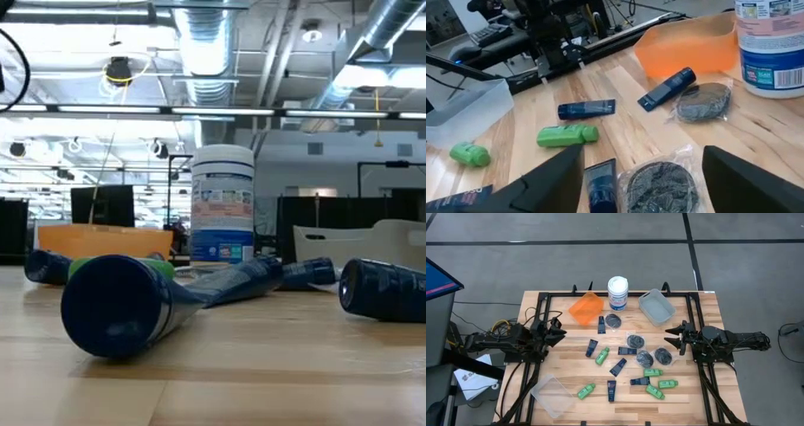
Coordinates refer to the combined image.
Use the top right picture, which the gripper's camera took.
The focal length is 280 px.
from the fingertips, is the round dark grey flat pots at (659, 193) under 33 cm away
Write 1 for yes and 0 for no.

1

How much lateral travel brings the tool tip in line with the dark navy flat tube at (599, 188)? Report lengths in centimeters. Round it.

Just about 3 cm left.

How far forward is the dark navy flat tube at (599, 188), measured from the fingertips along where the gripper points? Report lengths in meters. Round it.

The dark navy flat tube at (599, 188) is 0.16 m ahead.

